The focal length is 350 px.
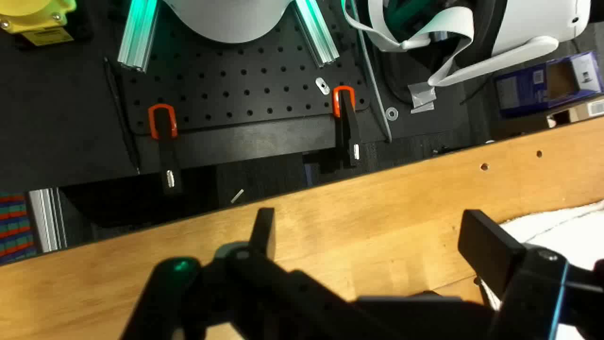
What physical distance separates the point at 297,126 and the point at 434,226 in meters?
0.209

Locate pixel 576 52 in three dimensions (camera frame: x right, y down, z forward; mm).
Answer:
(1215, -531, 1540)

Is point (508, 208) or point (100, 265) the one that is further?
point (508, 208)

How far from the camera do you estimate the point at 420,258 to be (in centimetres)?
37.8

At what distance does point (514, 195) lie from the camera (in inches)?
16.05

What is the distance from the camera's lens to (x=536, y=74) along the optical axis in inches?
54.70

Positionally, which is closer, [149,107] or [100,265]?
[100,265]

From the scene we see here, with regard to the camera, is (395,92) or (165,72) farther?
(395,92)

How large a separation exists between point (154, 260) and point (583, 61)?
1.619 m

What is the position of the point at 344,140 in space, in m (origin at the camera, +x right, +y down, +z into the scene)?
(0.054, -0.042, 0.451)

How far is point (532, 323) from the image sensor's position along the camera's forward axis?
7.6 cm

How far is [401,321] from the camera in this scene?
0.285 feet

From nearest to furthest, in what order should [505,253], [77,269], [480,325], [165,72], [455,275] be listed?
[480,325]
[505,253]
[77,269]
[455,275]
[165,72]

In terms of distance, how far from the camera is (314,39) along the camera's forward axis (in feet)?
1.429

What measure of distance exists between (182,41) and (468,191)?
380mm

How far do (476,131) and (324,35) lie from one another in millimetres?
1289

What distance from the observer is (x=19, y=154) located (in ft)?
1.266

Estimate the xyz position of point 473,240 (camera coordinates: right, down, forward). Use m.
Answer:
(0.073, 0.029, 0.149)

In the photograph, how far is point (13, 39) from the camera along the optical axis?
1.212ft

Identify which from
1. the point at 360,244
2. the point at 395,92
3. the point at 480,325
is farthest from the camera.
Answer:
the point at 395,92

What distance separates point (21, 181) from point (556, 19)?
590 mm

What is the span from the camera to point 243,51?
17.18 inches

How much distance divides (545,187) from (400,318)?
42.6cm
